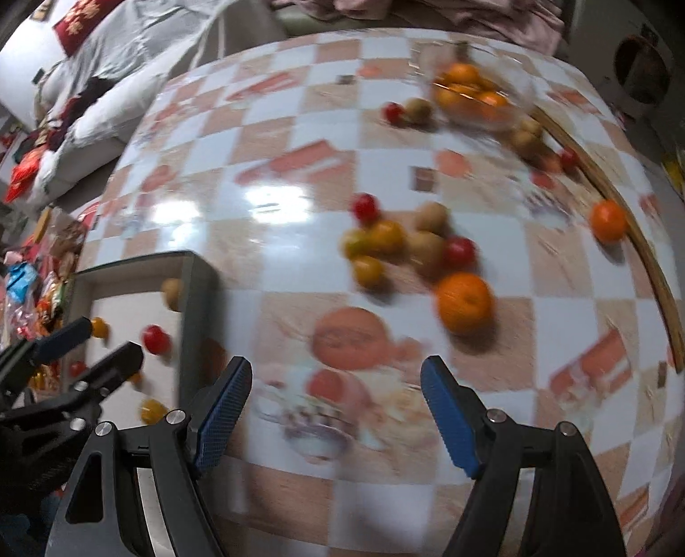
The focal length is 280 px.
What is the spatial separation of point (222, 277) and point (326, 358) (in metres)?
0.105

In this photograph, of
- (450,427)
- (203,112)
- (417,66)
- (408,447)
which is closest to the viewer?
(450,427)

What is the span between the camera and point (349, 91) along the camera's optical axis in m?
0.255

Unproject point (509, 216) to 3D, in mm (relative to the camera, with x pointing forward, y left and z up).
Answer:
(183, -130, 49)

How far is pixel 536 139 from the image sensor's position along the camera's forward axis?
0.178 metres

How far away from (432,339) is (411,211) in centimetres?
9.3

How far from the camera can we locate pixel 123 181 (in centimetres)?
28.9

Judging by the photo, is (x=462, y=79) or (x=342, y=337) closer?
(x=342, y=337)

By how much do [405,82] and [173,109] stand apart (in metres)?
0.362

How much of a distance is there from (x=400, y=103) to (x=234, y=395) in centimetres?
28.7

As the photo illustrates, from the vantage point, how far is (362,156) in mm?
220

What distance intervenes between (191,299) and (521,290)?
231 millimetres

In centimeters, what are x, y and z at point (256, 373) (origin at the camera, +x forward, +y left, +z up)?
(17.7, 6.0, -6.6)

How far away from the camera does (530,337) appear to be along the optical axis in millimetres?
154

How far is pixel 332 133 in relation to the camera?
235mm

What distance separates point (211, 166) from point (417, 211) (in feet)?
0.694

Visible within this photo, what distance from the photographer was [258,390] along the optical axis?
0.173 metres

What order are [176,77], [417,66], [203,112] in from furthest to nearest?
[176,77], [203,112], [417,66]

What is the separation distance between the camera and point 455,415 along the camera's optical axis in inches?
3.01

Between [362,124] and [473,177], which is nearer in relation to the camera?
[473,177]

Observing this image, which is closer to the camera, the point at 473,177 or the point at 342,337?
the point at 342,337

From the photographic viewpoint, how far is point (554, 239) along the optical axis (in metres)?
0.171

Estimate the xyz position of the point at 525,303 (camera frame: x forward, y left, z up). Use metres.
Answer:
(0.162, -0.129, -0.016)
